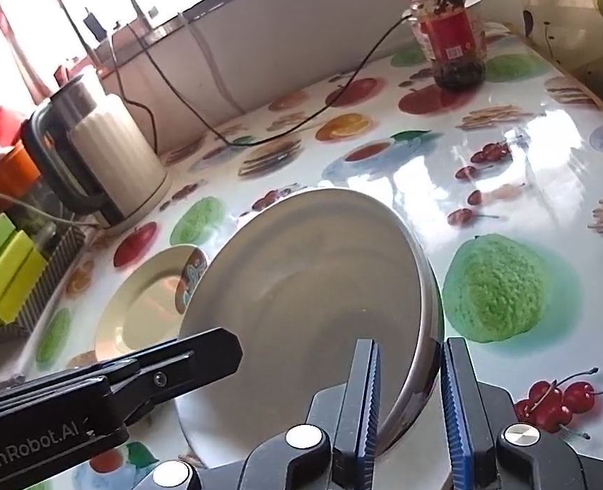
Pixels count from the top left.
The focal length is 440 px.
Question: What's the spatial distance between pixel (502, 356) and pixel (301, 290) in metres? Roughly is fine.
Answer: The straight-line distance between pixel (502, 356) and pixel (301, 290) is 0.13 m.

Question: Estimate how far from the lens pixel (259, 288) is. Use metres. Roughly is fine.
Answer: The depth of pixel (259, 288) is 0.18 m.

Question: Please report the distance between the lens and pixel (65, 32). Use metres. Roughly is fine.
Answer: Measured from the camera, pixel (65, 32) is 0.72 m away.

